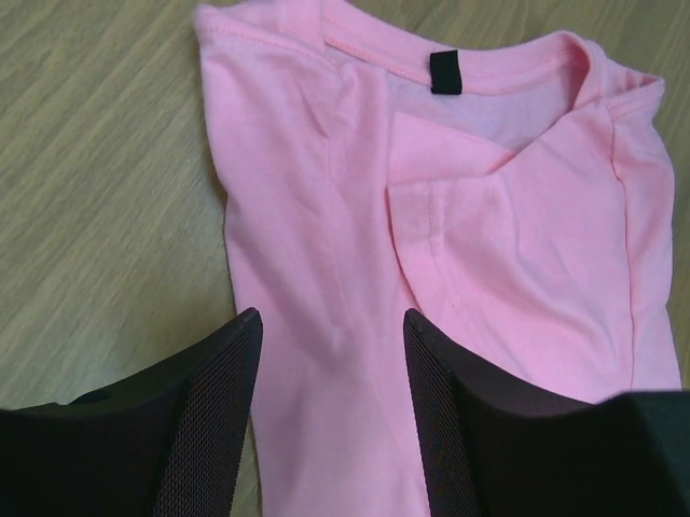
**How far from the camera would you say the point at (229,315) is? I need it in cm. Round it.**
approximately 17 centimeters

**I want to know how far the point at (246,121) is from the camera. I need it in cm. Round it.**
approximately 17 centimeters

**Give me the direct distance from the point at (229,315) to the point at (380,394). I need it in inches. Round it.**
approximately 3 inches

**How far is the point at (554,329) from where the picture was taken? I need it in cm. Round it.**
approximately 23 centimeters

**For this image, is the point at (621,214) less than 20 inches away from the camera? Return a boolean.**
true

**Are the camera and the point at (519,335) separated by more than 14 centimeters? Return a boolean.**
true

